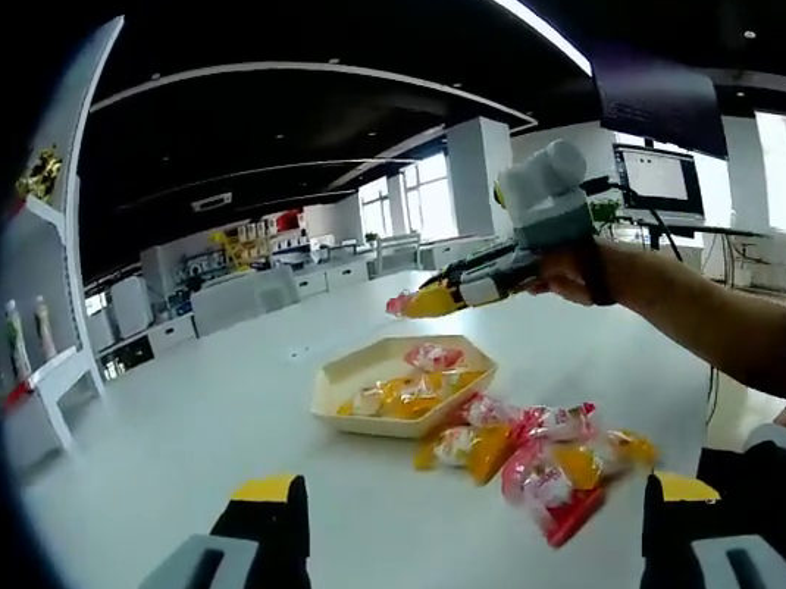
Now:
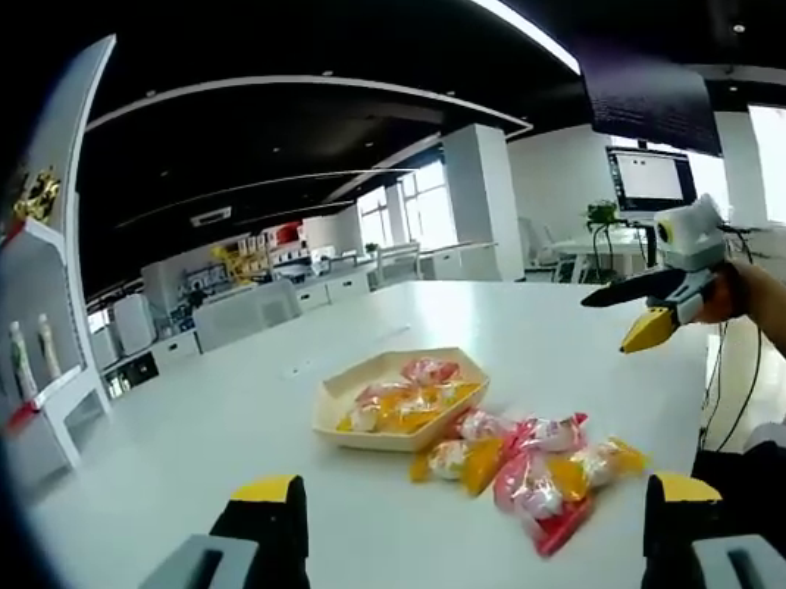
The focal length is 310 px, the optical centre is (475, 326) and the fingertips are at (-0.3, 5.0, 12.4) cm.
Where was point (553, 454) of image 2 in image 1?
[561, 443]
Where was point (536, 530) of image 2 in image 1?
[547, 519]
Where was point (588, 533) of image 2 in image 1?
[598, 523]
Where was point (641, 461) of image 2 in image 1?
[650, 452]
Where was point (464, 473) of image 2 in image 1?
[471, 460]
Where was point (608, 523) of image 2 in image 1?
[619, 513]
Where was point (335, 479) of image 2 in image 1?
[337, 465]
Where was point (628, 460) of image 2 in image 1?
[637, 450]
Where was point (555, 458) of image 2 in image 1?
[563, 447]
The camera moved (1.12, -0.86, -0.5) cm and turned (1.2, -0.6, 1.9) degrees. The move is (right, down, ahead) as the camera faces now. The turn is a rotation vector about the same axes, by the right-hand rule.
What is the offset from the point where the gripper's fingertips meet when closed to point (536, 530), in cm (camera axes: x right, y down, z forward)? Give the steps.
Same point in image 1: (547, 519)
Lens distortion: too large to triangulate
Depth ~ 16.3 cm
Right of the camera ~ 3.9 cm
Down from the camera ~ 13.0 cm
Offset = (right, down, depth) - fingertips = (3.9, 13.0, 16.3) - (-0.3, 5.0, 12.4) = (4.2, 8.0, 3.9) cm
If I closed now, would that point be between the fingertips? no
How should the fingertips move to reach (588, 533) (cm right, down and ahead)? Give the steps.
Same point in image 1: (598, 523)
Lens distortion: too large to triangulate
Depth ~ 16.0 cm
Right of the camera ~ 7.4 cm
Down from the camera ~ 13.7 cm
Offset = (right, down, depth) - fingertips = (7.4, 13.7, 16.0) - (-0.3, 5.0, 12.4) = (7.7, 8.7, 3.6) cm
If I closed now, would that point be between the fingertips? no
